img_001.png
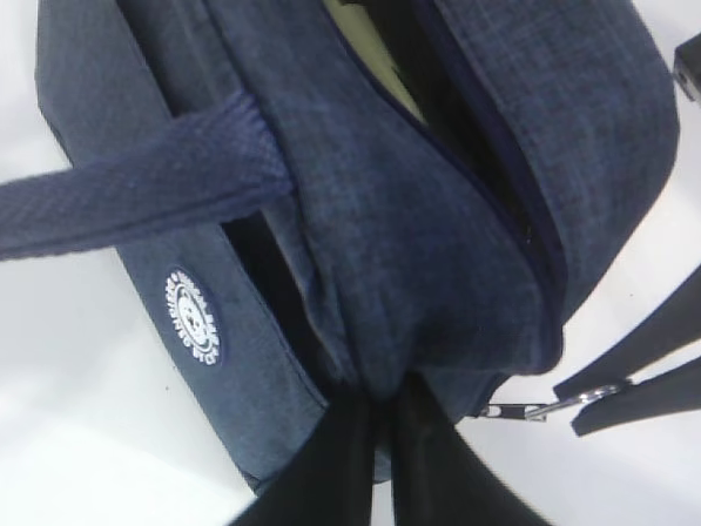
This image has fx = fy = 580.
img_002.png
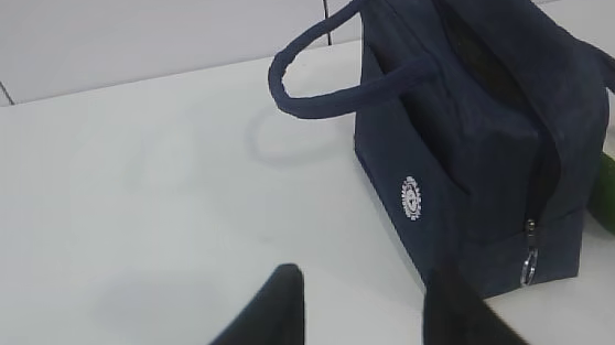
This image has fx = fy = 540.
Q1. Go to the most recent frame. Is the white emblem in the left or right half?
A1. right

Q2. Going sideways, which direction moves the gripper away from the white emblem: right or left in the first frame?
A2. right

